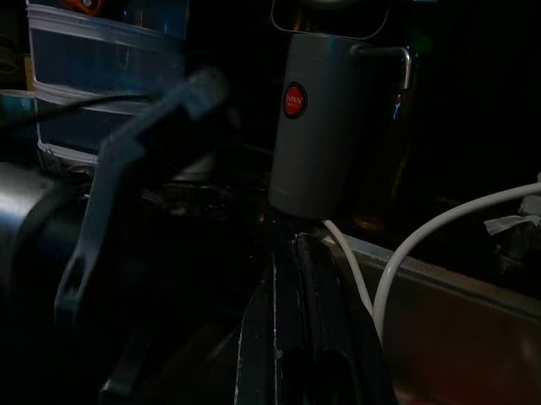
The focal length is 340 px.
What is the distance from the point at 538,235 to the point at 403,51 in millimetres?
288

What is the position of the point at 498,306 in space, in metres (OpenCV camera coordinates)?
(0.275, 0.138, 0.412)

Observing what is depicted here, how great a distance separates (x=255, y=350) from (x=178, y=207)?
410mm

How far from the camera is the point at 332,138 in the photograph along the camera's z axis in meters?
0.454

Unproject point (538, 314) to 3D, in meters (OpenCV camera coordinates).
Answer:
(0.313, 0.142, 0.399)

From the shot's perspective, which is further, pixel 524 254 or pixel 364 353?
pixel 524 254

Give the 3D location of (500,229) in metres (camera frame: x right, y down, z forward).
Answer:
(0.292, 0.045, 0.433)

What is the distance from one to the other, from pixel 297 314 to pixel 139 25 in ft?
1.964

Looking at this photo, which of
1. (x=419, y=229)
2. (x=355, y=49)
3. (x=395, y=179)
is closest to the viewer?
(x=419, y=229)

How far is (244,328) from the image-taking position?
7.1cm

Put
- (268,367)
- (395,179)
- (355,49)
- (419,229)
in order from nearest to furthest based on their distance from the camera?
(268,367) → (419,229) → (355,49) → (395,179)

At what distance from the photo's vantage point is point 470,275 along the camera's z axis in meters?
0.441

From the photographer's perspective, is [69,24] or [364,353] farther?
[69,24]

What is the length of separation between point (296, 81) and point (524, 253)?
1.218ft

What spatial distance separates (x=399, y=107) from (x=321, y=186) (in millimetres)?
145

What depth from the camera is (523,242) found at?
0.429 m

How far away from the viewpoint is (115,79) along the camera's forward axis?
53.7 cm

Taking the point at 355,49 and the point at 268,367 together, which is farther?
the point at 355,49

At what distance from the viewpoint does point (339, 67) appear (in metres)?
0.423

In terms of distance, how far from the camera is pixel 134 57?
20.89 inches

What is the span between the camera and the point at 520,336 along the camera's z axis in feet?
1.326

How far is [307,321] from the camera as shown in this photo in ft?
0.231

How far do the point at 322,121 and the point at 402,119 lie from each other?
0.105m
